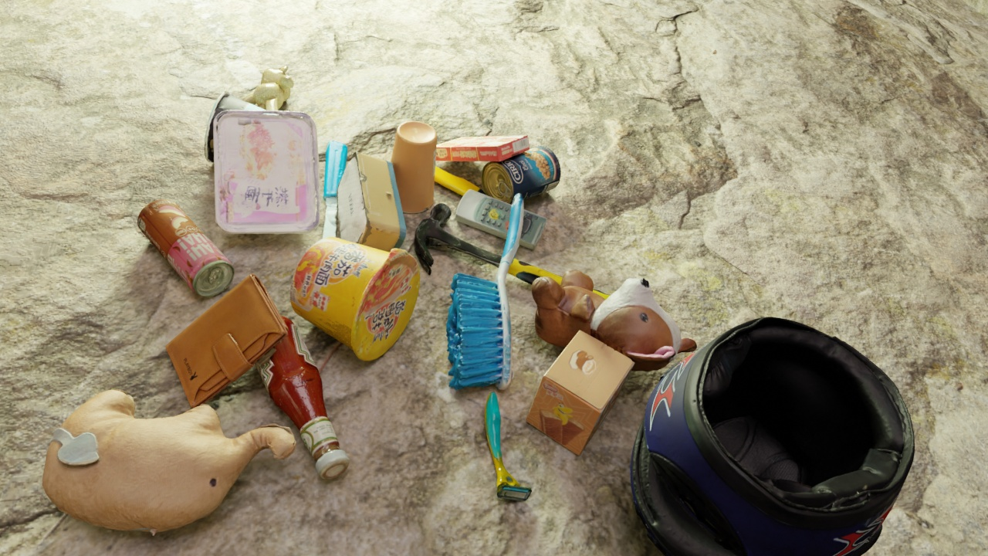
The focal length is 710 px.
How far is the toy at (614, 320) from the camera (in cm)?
89.6
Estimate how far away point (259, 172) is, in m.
0.959
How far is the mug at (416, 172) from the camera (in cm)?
106.4
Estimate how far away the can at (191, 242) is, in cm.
91.2
